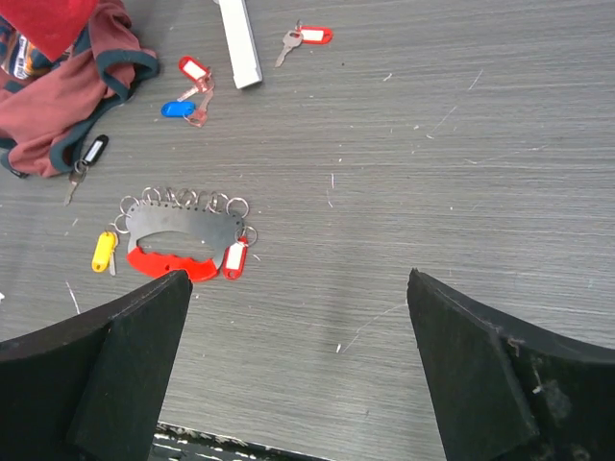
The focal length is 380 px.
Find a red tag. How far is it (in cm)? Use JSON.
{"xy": [190, 67], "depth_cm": 48.1}
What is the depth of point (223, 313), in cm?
38.8
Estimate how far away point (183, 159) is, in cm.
45.3
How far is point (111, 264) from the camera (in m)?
0.435
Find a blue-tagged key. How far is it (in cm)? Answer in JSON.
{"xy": [176, 109], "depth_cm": 47.2}
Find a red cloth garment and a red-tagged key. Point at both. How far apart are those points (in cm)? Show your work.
Red cloth garment: at (48, 115), depth ≈ 47.0 cm
Red-tagged key: at (235, 254), depth ≈ 40.0 cm
Difference across the image ≈ 30.3 cm
Depth difference = 47.0 - 40.0 = 7.0 cm
Distance = sqrt(difference across the image^2 + depth difference^2) = sqrt(30.3^2 + 7.0^2) = 31.1 cm
